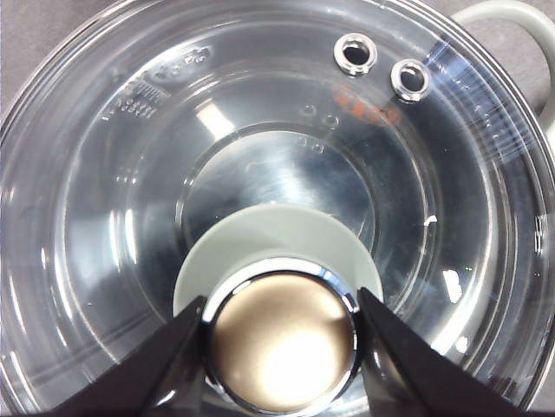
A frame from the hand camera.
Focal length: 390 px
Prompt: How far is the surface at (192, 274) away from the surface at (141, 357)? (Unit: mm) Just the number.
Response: 53

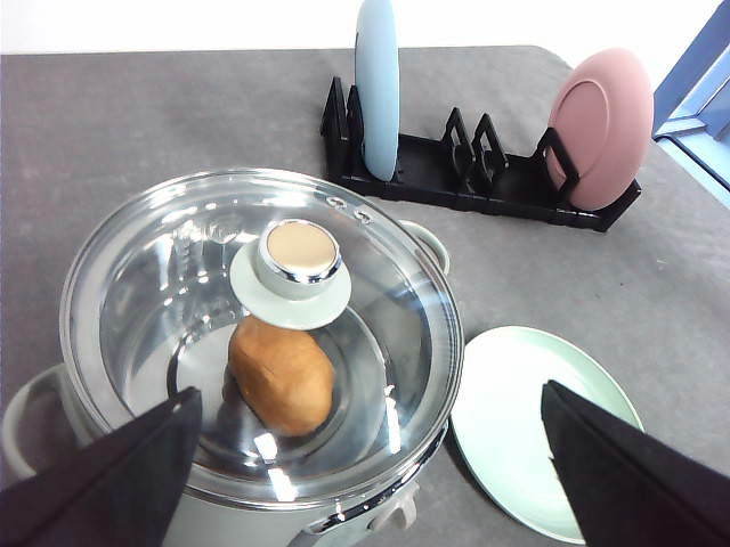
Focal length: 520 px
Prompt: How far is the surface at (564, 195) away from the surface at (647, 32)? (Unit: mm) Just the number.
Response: 790

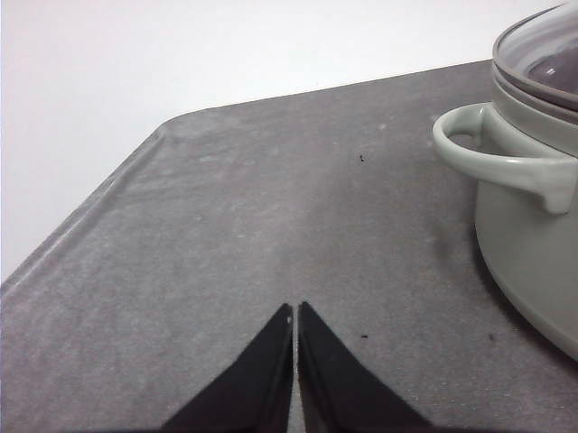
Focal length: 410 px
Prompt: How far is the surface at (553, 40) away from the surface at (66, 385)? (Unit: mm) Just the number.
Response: 391

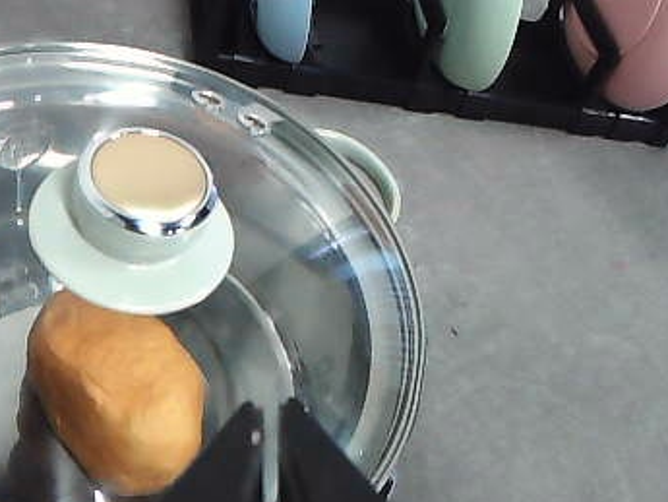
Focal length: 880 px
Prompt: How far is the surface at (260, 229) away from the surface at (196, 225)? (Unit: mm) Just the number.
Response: 132

